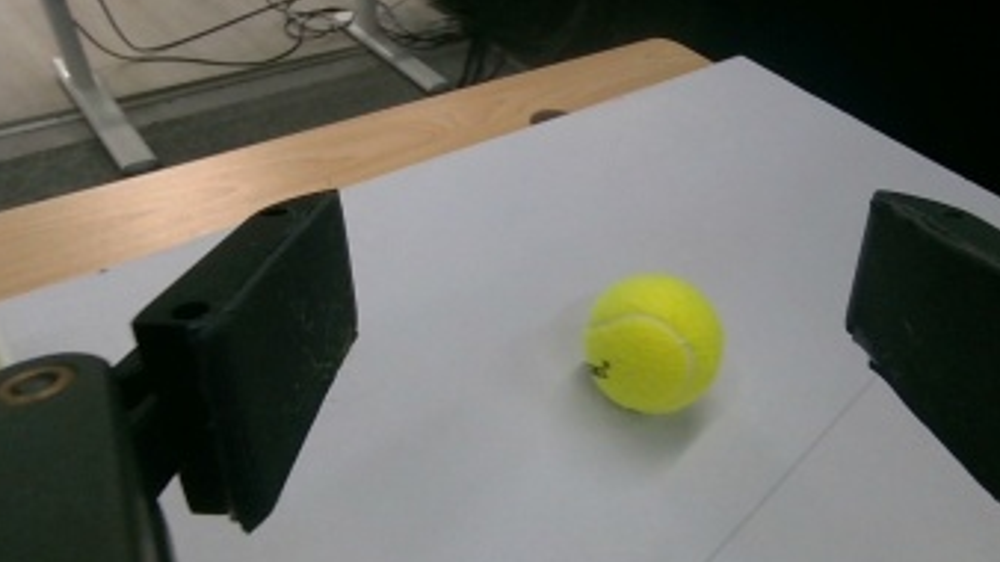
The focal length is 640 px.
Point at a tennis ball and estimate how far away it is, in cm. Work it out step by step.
Location: (655, 326)
Endpoints: (655, 273), (655, 412)
Size in pixels = 412 - 273 = 139 px
Real size ≈ 6.4 cm
Distance from the camera = focal length × real size / size in pixels = 640 × 6.4 / 139 = 29.5 cm
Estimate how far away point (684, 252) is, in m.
0.422
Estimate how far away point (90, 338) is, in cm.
29.6
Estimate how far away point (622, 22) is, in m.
1.655
